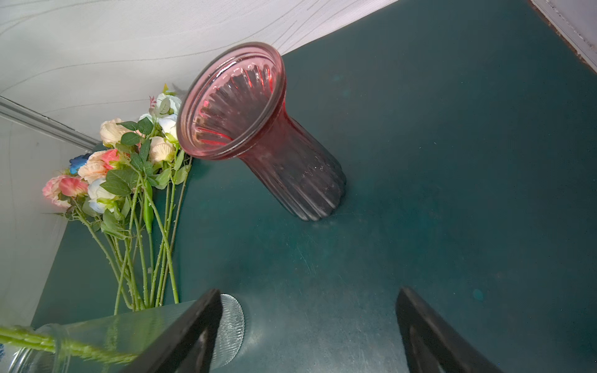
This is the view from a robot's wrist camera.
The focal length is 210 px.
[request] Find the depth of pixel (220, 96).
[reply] approximately 20.0 cm
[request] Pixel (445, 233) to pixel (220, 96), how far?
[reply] approximately 29.9 cm
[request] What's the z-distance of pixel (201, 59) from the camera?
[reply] approximately 55.1 cm
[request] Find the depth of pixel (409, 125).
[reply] approximately 33.2 cm
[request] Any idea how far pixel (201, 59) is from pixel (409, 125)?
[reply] approximately 53.6 cm
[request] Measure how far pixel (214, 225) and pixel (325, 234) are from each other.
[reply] approximately 22.6 cm
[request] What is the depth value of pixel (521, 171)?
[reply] approximately 25.7 cm
